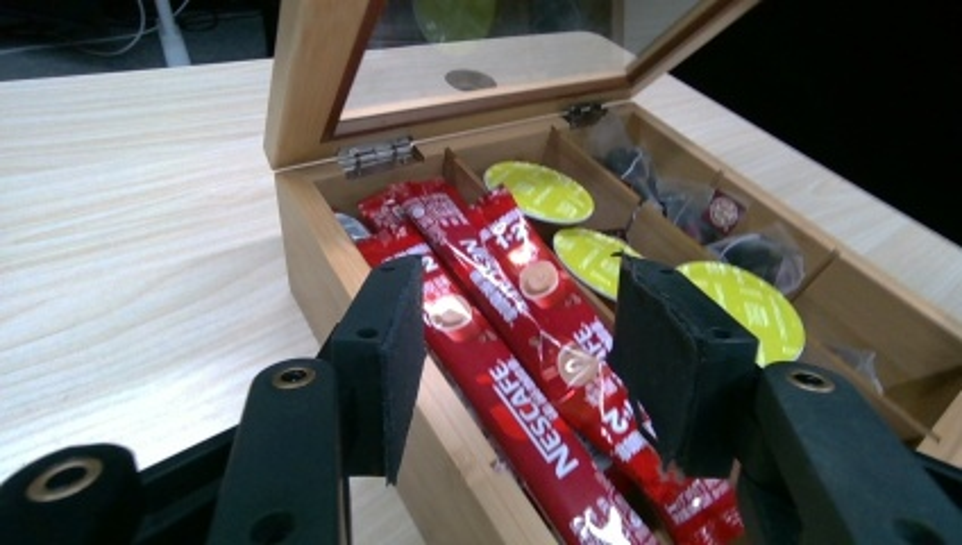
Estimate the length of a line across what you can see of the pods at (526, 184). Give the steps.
True span ≈ 5.4 cm
Opposite edges: (488, 165), (589, 216)
Span in the image = √((589 − 488)² + (216 − 165)²) = 113 px
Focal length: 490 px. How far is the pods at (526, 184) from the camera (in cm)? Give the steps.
Depth = focal length × true span ÷ span in the image = 490 × 5.4 ÷ 113 = 23.4 cm
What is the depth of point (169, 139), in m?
0.328
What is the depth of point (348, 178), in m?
0.216
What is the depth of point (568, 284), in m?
0.185
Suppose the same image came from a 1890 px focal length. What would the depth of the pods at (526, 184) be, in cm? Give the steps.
Depth = focal length × true span ÷ span in the image = 1890 × 5.4 ÷ 113 = 90.3 cm
